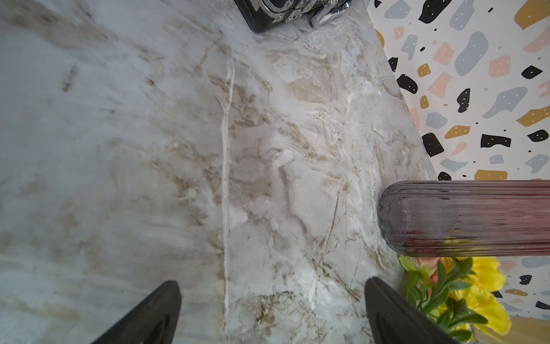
> Give me the depth of the purple vase at (465, 217). Measure in inches. No need to be exact. Leave out the unit.
8
> Which has the larger depth value, point (148, 149) or point (493, 91)?
point (493, 91)
> How far is point (82, 29) from me, looking through this camera (inches)? No need to be exact. Leave out the unit.
5
> Say the depth of point (125, 118). Measure in inches. No need to be exact. Leave out the unit.
5
> What's the depth to point (364, 15) (inches)? No need to be exact. Leave out the unit.
14
> Which is closer to the camera if you compare point (388, 97) and point (64, 64)?
point (64, 64)
